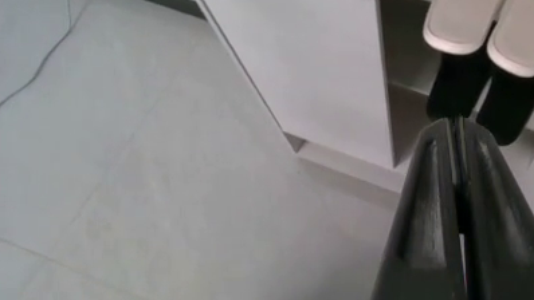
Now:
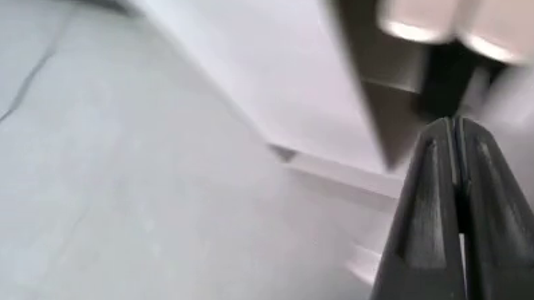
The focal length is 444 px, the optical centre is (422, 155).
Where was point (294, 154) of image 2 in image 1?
[304, 145]
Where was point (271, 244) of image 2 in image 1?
[277, 227]
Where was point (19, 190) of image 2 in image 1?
[34, 161]
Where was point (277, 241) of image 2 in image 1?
[282, 225]
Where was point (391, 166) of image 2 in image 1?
[396, 162]
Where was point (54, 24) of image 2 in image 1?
[77, 6]
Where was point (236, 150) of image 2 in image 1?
[248, 138]
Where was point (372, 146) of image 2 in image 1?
[387, 141]
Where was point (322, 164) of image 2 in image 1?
[330, 156]
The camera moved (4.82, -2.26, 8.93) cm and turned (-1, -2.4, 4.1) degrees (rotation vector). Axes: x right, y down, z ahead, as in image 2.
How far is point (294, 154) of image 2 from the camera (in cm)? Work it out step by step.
In image 1: (304, 145)
Lens distortion: small
With the camera's turn undone = (304, 145) rotated by (1, 2.4, -4.1) degrees = (323, 145)
Shift in x = 323 − 294 = 29 px
Pixels from centre = 323 − 422 = -99 px
Depth = (focal length × move right − pixels from centre × move ahead) / shift = (444 × 4.82 − (-99) × 8.93) / 29 = (2140.08 − (-884.07)) / 29 = 3024.15 / 29 = 104.3 cm
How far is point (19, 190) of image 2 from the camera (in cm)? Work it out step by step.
In image 1: (34, 161)
Lens distortion: small
With the camera's turn undone = (34, 161) rotated by (1, 2.4, -4.1) degrees = (67, 179)
Shift in x = 67 − 19 = 48 px
Pixels from centre = 67 − 422 = -355 px
Depth = (focal length × move right − pixels from centre × move ahead) / shift = (444 × 4.82 − (-355) × 8.93) / 48 = (2140.08 − (-3170.15)) / 48 = 5310.23 / 48 = 110.6 cm
